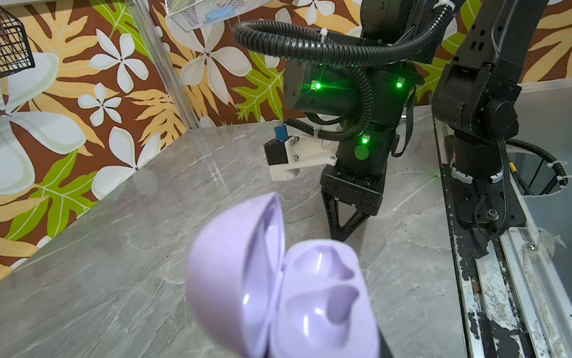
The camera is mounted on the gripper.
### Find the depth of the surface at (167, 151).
31.6 in

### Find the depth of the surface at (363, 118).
9.5 in

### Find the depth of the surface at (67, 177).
25.9 in

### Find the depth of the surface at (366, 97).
9.0 in

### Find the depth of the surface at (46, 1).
24.0 in

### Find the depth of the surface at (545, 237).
10.9 in

